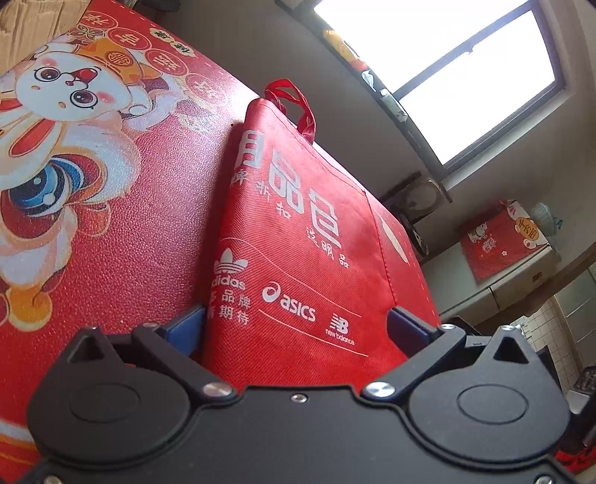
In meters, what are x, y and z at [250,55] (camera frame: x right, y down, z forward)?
(-0.204, -0.810, 0.989)

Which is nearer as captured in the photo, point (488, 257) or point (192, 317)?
point (192, 317)

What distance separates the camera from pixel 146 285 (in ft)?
0.458

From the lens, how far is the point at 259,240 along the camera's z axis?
199mm

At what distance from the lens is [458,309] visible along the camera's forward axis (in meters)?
1.550

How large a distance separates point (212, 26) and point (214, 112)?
0.956m

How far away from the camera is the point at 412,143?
139.5cm

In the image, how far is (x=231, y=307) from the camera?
0.496ft

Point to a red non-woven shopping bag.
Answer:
[298, 230]

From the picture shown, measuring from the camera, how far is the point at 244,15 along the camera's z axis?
84.7cm

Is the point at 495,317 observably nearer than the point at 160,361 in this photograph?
No

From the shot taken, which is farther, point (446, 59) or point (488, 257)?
point (488, 257)

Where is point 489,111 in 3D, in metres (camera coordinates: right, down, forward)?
(1.257, -0.871, 1.352)

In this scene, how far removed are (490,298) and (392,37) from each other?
1.652 metres

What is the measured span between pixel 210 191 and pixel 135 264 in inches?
4.13

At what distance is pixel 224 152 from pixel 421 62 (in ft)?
4.726

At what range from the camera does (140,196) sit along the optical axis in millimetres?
167

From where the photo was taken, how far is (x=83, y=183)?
5.24 inches
